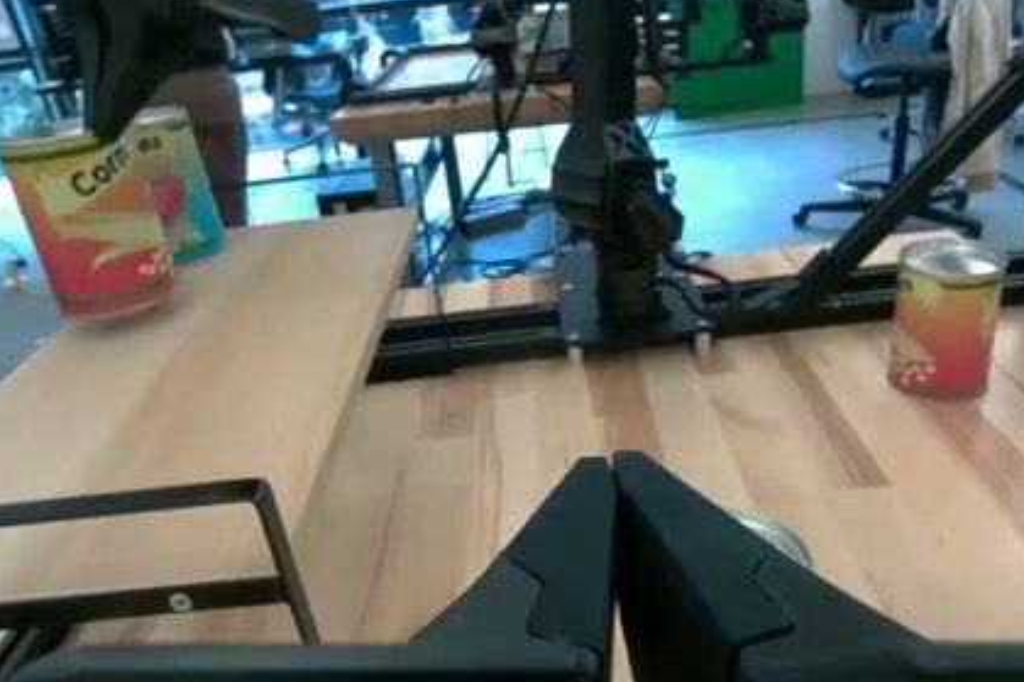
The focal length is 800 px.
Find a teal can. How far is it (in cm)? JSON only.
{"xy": [160, 133], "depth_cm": 49.5}
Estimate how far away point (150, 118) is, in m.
0.494
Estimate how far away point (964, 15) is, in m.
2.672
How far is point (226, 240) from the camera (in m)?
0.562
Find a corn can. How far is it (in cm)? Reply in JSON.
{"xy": [76, 179], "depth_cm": 40.7}
